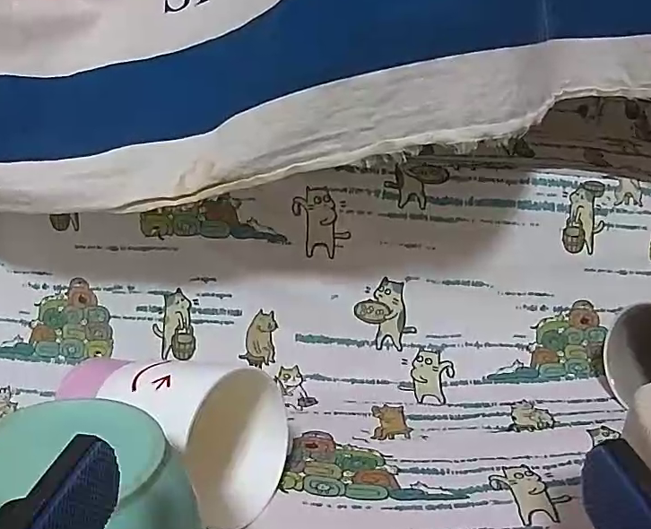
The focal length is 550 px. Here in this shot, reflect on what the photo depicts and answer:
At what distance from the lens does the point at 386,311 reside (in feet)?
1.296

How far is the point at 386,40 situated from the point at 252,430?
0.213 metres

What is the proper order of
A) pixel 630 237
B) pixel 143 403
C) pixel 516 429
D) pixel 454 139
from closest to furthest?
1. pixel 143 403
2. pixel 454 139
3. pixel 516 429
4. pixel 630 237

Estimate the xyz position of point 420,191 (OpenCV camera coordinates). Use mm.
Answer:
(66, -52, 382)

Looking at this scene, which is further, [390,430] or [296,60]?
[390,430]

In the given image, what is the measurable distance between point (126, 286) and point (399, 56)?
26.0 centimetres

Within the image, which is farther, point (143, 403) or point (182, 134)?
point (182, 134)

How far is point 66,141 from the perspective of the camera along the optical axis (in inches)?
12.71

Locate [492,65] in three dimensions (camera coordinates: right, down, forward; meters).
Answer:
(0.088, -0.106, 0.269)

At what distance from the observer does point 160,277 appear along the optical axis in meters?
0.398

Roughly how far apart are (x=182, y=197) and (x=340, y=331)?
0.493ft

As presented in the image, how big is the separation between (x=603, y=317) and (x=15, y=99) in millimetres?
459

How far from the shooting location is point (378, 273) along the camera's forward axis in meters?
0.395

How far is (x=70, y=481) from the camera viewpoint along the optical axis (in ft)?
0.297

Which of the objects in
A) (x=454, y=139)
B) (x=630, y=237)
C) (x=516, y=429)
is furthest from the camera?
(x=630, y=237)

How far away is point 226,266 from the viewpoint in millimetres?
395

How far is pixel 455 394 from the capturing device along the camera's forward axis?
36.7 cm

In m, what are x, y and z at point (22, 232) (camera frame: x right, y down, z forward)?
(-0.242, -0.027, 0.394)

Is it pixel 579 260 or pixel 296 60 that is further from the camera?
pixel 579 260

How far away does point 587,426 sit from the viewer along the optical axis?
31.5 cm

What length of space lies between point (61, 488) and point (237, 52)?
0.277 meters

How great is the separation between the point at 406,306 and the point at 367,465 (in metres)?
0.139

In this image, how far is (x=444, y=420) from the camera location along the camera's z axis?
1.096 feet
